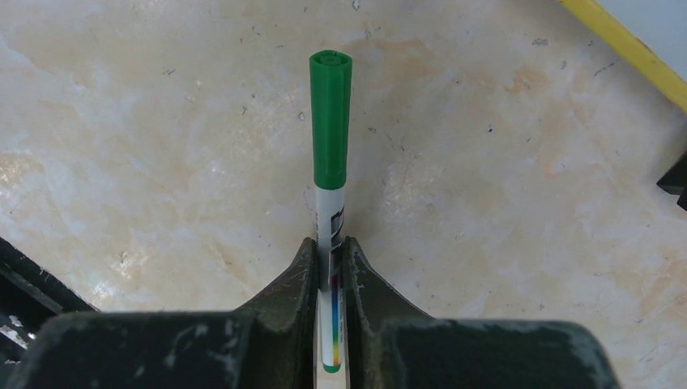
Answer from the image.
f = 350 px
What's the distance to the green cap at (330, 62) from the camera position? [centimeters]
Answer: 9.2
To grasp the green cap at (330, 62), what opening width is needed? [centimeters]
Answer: 1.0
